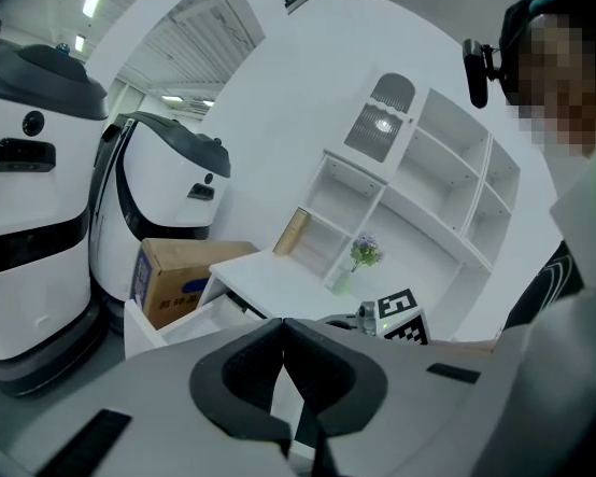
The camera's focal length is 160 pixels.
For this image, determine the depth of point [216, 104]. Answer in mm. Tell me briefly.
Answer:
The estimated depth of point [216, 104] from the camera is 1059 mm.
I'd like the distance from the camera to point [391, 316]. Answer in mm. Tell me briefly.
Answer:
Point [391, 316] appears at a camera distance of 184 mm.
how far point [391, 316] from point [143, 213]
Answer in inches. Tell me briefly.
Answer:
The Euclidean distance from point [391, 316] to point [143, 213] measures 30.3 in.
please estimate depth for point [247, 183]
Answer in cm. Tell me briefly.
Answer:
In camera coordinates, point [247, 183] has a depth of 101.8 cm.
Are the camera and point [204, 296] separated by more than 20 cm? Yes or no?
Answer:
yes
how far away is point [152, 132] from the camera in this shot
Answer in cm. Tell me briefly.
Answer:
From the lens, point [152, 132] is about 39.5 cm away.
